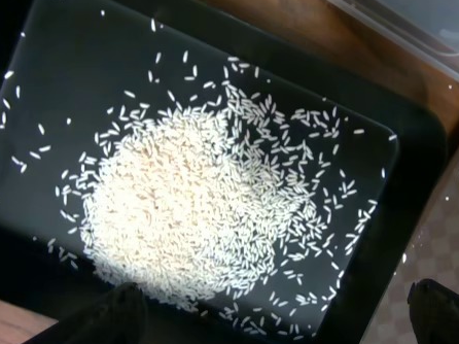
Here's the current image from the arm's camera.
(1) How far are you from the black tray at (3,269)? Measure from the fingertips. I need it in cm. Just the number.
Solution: 19.3
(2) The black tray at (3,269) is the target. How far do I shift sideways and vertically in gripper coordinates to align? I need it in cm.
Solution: left by 16.2; down by 6.3
